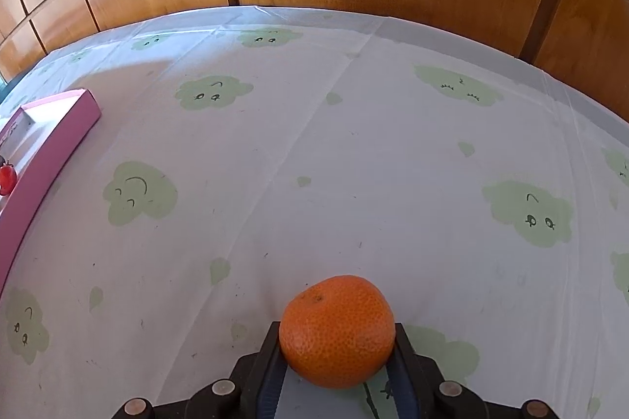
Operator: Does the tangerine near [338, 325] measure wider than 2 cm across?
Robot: yes
